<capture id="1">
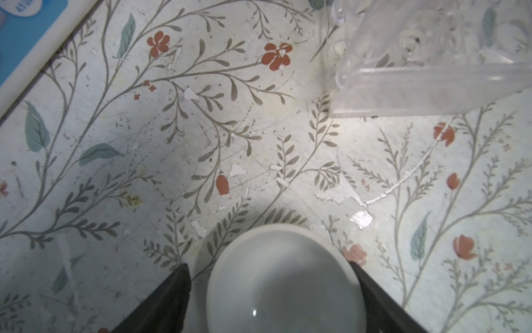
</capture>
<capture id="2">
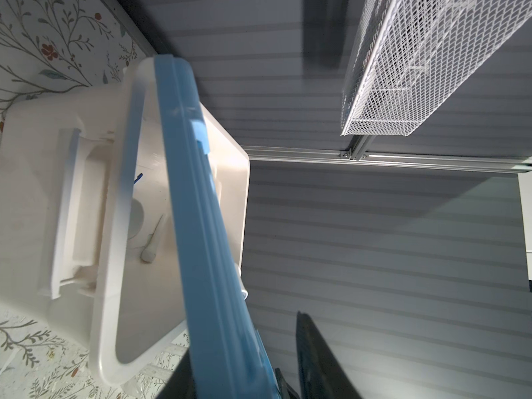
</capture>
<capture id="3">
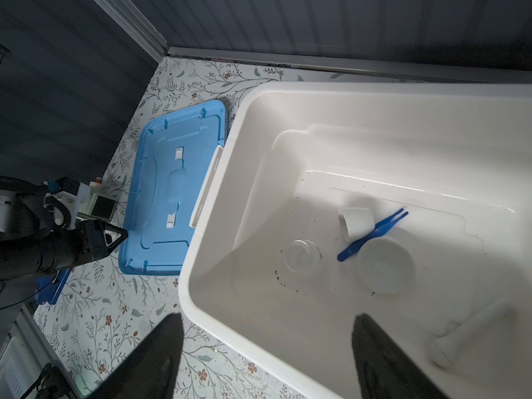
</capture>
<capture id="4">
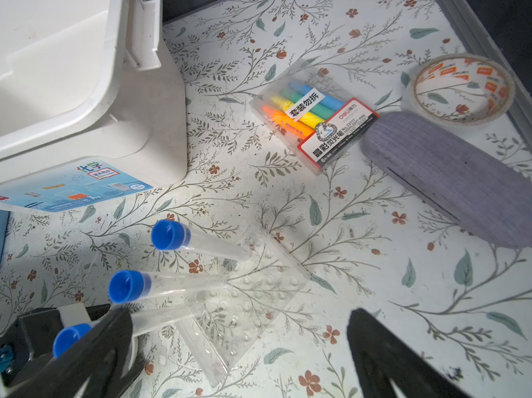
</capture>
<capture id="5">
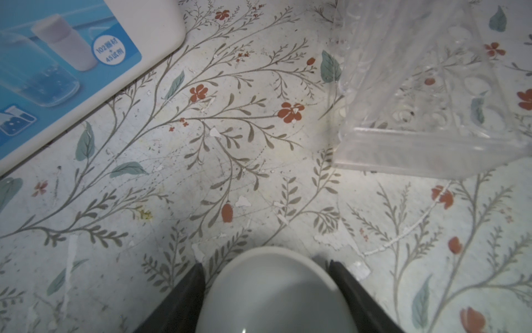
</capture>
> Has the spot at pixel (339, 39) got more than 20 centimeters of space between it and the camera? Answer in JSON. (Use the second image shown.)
{"value": true}
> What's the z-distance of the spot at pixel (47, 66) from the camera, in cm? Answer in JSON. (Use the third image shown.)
{"value_cm": 52}
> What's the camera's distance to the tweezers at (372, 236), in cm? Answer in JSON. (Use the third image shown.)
{"value_cm": 32}
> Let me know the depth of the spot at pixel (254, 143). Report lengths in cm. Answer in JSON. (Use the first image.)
{"value_cm": 11}
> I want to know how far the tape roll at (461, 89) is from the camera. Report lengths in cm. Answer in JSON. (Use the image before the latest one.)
{"value_cm": 29}
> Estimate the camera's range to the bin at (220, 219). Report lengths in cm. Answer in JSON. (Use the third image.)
{"value_cm": 26}
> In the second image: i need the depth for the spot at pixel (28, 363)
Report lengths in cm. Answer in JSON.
{"value_cm": 24}
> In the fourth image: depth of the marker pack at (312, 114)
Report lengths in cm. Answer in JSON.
{"value_cm": 29}
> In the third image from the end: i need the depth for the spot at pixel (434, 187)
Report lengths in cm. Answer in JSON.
{"value_cm": 31}
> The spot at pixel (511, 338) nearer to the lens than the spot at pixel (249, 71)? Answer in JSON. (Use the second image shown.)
{"value": false}
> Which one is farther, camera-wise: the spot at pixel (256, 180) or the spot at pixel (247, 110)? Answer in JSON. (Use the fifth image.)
{"value": "spot at pixel (247, 110)"}
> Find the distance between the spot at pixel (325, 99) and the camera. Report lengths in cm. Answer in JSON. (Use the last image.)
{"value_cm": 14}
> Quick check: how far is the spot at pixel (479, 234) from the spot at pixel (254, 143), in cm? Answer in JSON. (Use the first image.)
{"value_cm": 13}
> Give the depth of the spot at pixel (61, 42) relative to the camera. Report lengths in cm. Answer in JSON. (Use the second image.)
{"value_cm": 25}
